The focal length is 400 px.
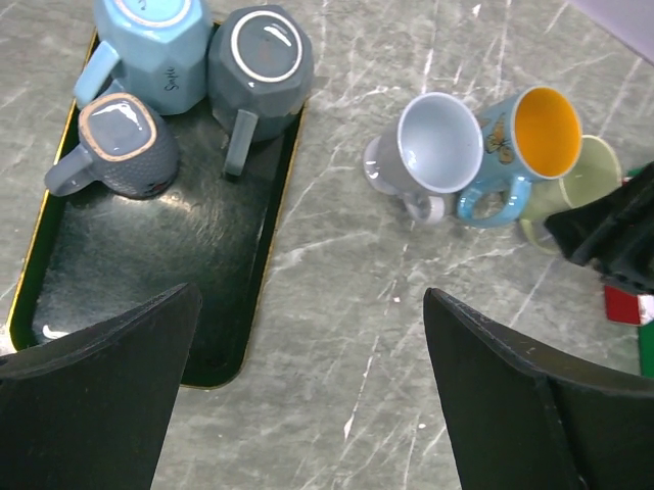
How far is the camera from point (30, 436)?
0.218ft

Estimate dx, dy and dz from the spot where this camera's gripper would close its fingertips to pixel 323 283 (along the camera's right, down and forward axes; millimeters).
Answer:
(4, 18, 253)

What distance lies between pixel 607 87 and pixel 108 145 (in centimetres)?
62.1

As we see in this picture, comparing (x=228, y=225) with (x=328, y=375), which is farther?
(x=328, y=375)

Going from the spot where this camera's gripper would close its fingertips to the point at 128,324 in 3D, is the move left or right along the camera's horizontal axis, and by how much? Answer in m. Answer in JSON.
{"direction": "left", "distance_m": 0.045}

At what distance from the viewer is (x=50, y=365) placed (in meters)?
0.074

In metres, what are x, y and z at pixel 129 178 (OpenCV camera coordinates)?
(-0.139, -0.049, 0.282)

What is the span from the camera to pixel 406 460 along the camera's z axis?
0.428 m

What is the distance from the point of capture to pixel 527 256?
1.609 ft

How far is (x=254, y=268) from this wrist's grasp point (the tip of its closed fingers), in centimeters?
23.5

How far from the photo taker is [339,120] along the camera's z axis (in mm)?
412

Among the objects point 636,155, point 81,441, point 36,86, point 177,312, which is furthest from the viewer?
point 636,155

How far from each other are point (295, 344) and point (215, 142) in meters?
0.206

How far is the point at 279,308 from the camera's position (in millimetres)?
387

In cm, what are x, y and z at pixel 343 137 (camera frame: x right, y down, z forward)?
(1.9, -11.4, 41.3)

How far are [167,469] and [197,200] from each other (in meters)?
0.240

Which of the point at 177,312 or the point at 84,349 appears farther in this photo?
the point at 177,312

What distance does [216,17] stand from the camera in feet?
1.217

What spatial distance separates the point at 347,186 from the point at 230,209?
4.81 inches

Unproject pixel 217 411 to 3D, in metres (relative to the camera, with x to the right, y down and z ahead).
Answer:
(-0.100, 0.151, 0.365)

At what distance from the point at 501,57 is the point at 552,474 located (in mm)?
527

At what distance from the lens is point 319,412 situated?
0.397m

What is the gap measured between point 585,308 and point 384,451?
1.070 feet

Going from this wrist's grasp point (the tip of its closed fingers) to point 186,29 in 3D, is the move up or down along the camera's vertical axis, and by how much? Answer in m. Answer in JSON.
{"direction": "up", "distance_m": 0.159}

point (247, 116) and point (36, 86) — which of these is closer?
point (247, 116)

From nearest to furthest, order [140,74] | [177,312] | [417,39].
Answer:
[177,312], [140,74], [417,39]

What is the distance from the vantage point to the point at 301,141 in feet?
1.306
